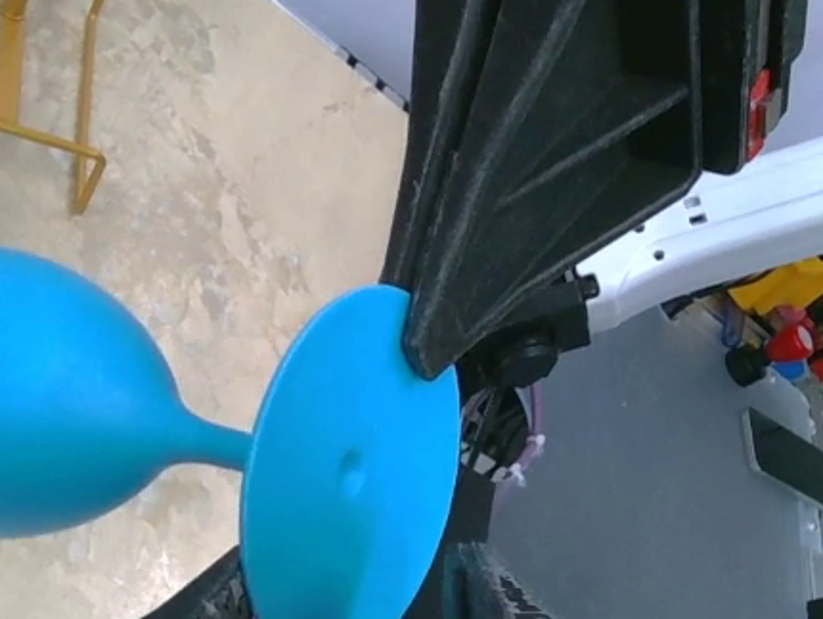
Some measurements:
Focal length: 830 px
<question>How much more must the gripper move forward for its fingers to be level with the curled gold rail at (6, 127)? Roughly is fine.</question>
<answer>27 cm</answer>
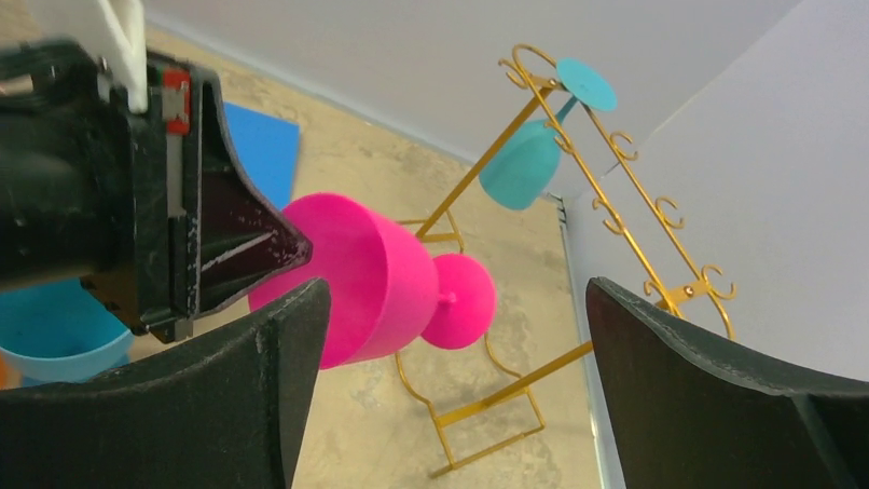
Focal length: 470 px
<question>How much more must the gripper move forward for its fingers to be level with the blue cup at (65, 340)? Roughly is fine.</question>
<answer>8 cm</answer>
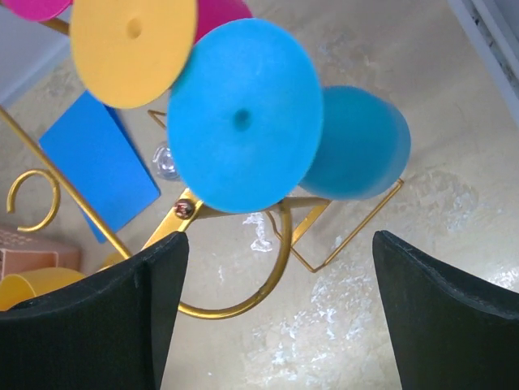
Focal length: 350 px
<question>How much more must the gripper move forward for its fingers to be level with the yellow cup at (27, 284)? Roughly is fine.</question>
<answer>11 cm</answer>
